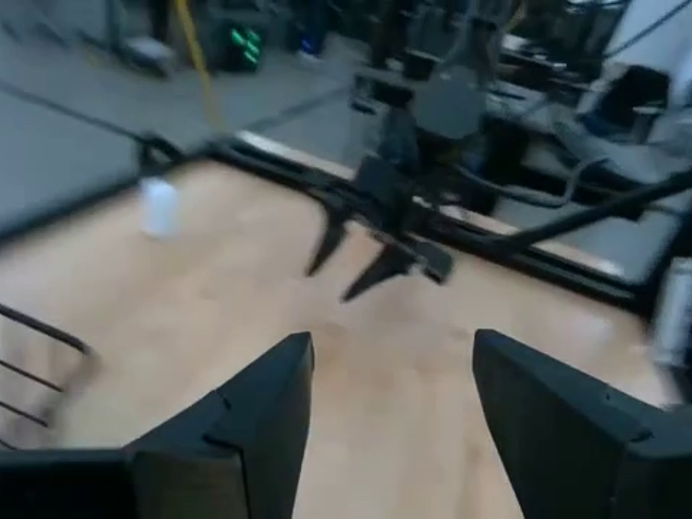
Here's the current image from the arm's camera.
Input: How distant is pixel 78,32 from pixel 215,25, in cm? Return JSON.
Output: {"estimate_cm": 121.9}
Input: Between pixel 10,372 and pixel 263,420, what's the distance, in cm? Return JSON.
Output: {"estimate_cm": 38.1}
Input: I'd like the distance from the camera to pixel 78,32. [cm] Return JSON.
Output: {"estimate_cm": 425.6}
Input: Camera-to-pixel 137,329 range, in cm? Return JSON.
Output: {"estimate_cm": 42.5}
